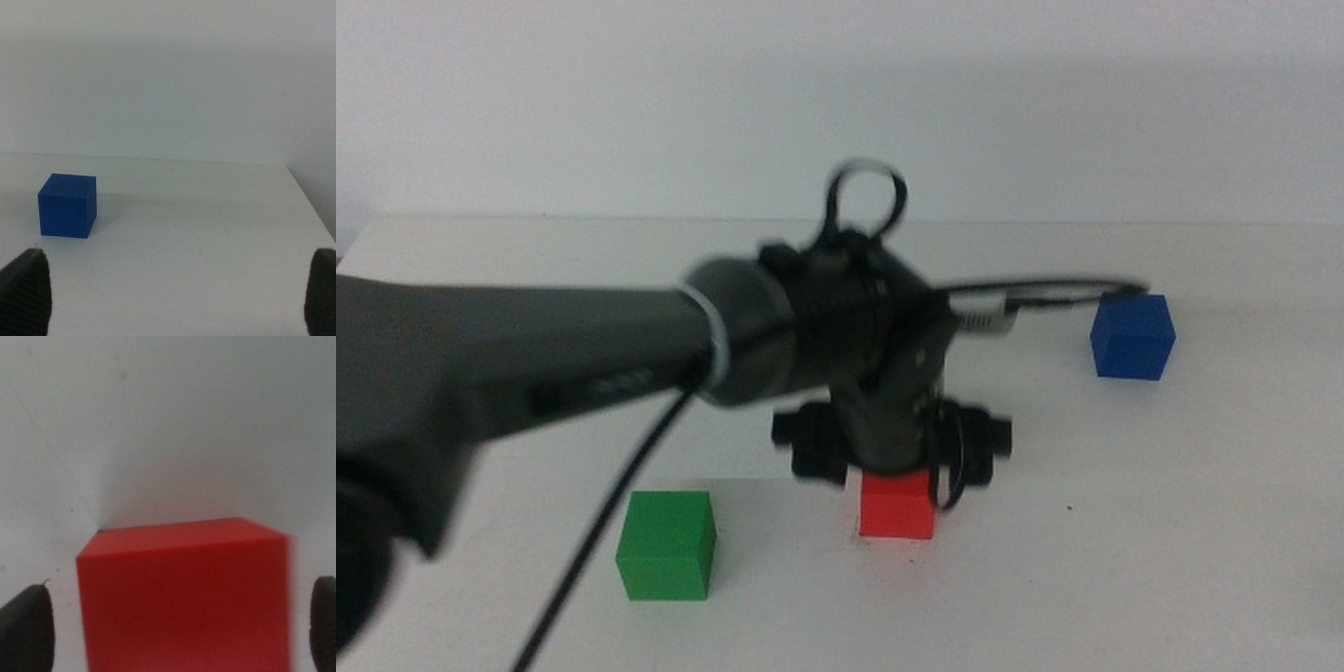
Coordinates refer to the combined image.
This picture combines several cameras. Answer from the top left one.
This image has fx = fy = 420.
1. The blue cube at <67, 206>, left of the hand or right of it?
Left!
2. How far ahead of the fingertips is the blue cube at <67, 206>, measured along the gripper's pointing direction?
Approximately 29.4 cm.
